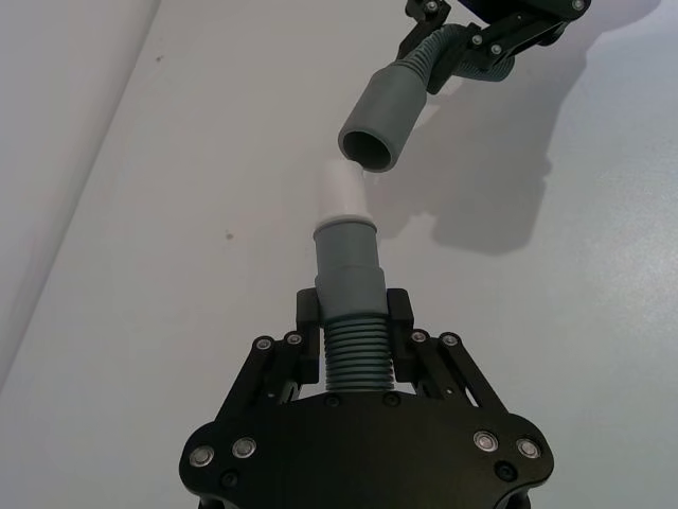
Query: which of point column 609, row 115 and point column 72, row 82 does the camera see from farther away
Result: point column 72, row 82
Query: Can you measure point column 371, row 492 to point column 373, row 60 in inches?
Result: around 12.3 in
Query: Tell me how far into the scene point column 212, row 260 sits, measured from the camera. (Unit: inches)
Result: around 12.0 in
